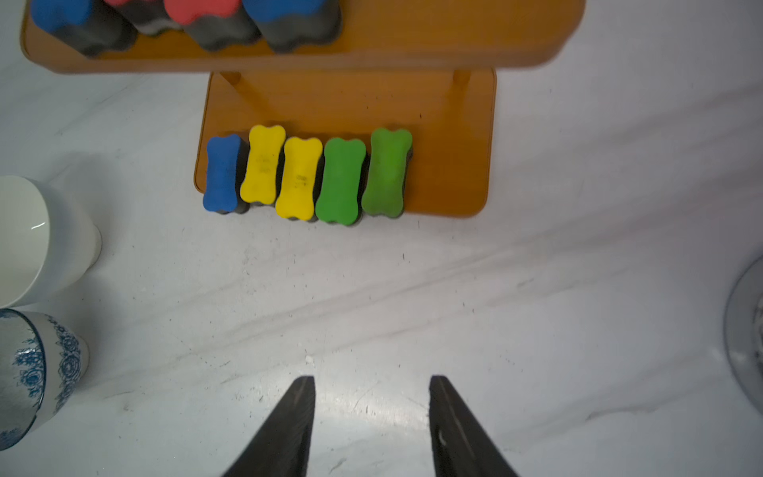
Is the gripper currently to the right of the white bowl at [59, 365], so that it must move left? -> Yes
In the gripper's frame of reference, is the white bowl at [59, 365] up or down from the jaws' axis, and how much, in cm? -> 12.5 centimeters down
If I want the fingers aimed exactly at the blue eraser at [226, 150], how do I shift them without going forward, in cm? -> 14.1 centimeters left, 4.4 centimeters up
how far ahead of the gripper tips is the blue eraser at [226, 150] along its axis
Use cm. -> 20.1 centimeters
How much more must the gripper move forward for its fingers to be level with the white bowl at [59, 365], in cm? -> 11.1 centimeters
